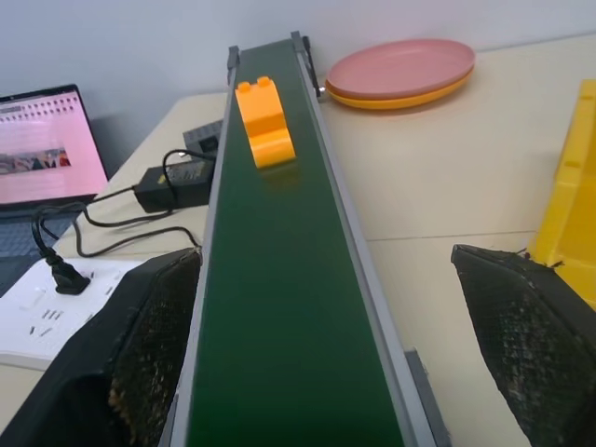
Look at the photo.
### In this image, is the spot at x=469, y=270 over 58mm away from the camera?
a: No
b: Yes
b

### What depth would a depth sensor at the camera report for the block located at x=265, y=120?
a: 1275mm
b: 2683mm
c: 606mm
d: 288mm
d

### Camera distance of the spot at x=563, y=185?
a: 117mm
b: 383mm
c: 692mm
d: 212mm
d

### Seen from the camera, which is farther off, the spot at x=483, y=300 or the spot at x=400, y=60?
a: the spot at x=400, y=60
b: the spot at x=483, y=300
a

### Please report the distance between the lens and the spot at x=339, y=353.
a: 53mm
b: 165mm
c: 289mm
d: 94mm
b

